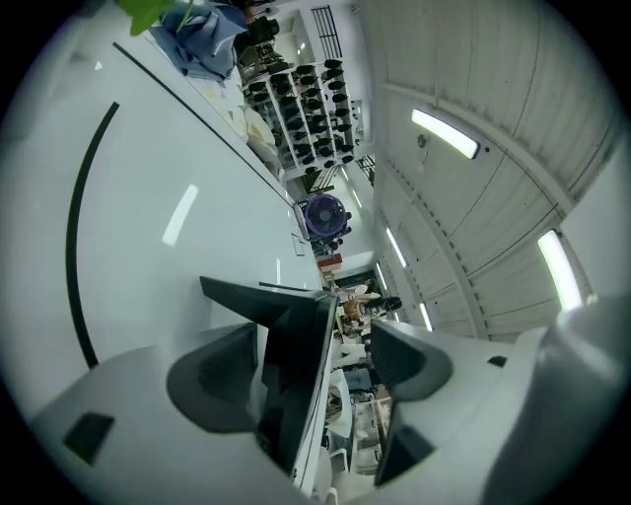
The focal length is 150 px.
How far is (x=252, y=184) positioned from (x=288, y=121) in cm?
295.0

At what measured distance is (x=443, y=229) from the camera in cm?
230.3

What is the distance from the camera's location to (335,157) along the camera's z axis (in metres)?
2.92

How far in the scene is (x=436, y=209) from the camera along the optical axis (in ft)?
7.68

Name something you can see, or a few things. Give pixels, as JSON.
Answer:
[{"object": "telephone", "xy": [290, 326]}]

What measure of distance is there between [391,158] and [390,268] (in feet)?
13.16

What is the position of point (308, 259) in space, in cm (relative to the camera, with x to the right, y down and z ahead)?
(-3.1, 2.9, 56.4)

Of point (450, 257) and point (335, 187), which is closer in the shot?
point (450, 257)

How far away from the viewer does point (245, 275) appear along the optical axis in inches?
7.25

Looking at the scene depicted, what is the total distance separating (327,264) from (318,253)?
54.2cm

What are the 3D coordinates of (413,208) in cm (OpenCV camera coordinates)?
(210.4, -94.5, 283.2)

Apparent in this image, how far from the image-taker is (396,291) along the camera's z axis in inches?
210.41

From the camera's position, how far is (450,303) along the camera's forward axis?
2.43m

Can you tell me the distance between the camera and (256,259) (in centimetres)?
22.3

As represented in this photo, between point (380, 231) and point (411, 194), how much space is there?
2.23 metres

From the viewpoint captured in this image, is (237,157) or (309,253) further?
(309,253)

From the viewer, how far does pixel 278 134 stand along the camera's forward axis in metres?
2.50

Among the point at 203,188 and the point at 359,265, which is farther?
the point at 359,265
